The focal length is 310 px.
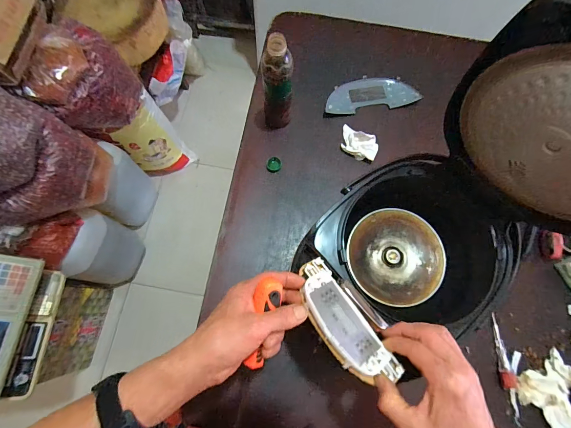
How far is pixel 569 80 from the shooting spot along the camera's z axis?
0.31m

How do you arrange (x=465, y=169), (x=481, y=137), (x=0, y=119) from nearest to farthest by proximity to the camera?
(x=481, y=137)
(x=465, y=169)
(x=0, y=119)

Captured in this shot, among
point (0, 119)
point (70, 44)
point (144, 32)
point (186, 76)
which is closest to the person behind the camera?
point (0, 119)

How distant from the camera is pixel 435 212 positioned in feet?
1.84

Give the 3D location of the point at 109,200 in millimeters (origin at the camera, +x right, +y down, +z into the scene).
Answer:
(-605, -45, 1083)

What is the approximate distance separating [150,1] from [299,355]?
51.29 inches

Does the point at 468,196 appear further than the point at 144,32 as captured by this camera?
No

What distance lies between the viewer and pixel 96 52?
3.053 feet

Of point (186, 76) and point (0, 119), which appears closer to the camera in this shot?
point (0, 119)

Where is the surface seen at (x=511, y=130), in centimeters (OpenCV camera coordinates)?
(28.8, -10.6, 39.9)

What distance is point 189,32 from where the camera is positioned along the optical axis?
138.8cm

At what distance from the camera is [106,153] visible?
1007 millimetres

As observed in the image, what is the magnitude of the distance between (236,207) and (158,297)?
0.96 m

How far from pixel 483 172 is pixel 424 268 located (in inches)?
7.58

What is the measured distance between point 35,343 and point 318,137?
0.90 meters

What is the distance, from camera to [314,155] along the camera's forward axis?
697 millimetres

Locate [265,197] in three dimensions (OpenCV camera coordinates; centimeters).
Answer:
(-4.2, -3.5, 66.9)

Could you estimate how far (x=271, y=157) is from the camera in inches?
26.83

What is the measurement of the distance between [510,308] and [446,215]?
0.24 metres

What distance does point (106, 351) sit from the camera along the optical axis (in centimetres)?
124.3

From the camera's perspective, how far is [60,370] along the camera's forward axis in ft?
3.41

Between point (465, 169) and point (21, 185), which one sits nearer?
point (465, 169)

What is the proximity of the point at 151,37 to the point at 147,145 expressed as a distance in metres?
0.39
